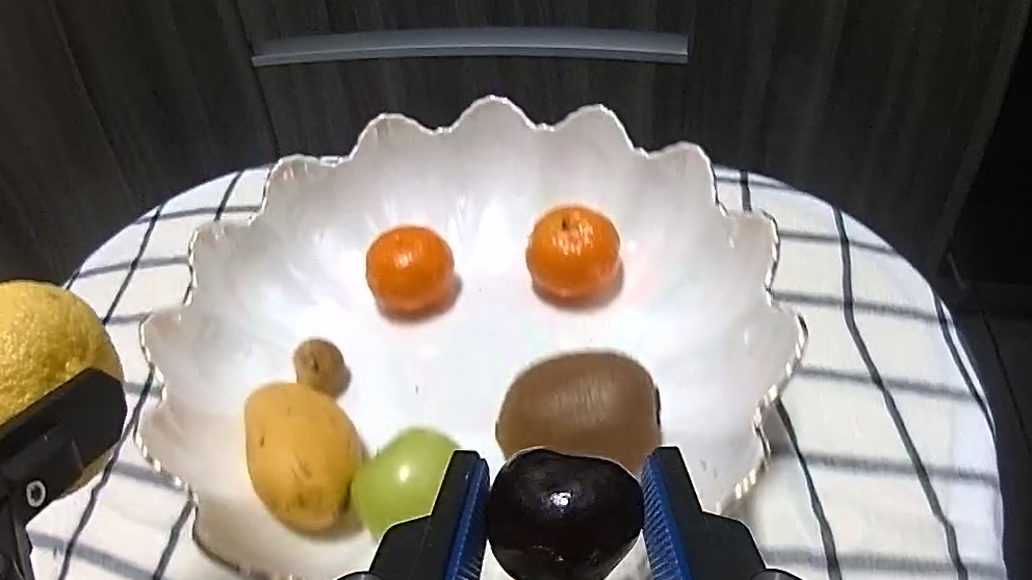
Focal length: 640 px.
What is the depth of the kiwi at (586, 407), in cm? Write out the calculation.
True size ≈ 5.8 cm
Endpoints: (506, 396), (658, 418)
Size in pixels = √((658 − 506)² + (418 − 396)²) = 154 px
Distance from the camera = focal length × true size / size in pixels = 640 × 5.8 / 154 = 24.1 cm
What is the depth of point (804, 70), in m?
0.699
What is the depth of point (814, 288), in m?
0.343
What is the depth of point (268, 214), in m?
0.321
